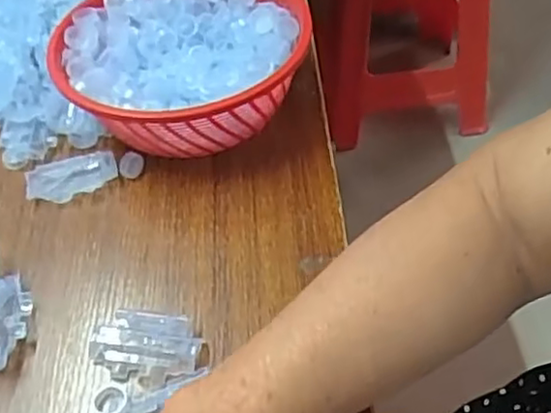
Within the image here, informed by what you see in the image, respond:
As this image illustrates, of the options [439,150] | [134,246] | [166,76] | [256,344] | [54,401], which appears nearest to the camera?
[256,344]

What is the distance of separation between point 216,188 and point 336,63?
2.909 feet

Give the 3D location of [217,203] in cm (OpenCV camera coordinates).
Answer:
(-4.4, -0.2, 51.3)

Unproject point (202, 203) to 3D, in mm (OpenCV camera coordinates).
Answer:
(-55, -2, 516)

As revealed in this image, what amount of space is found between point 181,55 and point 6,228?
19.5cm

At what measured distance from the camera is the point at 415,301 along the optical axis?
0.34 m

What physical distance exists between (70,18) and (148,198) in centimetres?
16.8

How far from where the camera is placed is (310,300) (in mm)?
353

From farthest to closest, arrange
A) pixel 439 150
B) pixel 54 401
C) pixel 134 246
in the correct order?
pixel 439 150
pixel 134 246
pixel 54 401

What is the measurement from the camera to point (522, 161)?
0.34 meters

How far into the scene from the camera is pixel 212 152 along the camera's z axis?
0.54 metres

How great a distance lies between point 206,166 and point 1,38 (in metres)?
0.22

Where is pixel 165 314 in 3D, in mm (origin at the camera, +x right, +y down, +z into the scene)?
(-72, 70, 442)

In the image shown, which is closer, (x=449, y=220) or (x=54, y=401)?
(x=449, y=220)

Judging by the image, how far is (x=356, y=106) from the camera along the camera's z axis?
144.6 cm

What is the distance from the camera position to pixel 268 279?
0.47 m

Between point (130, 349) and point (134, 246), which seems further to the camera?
point (134, 246)

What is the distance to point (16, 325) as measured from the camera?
0.45m

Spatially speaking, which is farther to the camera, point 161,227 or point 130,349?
point 161,227

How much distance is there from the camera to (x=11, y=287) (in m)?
0.48

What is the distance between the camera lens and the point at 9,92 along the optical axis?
57.9 cm

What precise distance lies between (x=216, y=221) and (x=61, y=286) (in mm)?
118

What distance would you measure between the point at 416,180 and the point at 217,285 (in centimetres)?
121.1
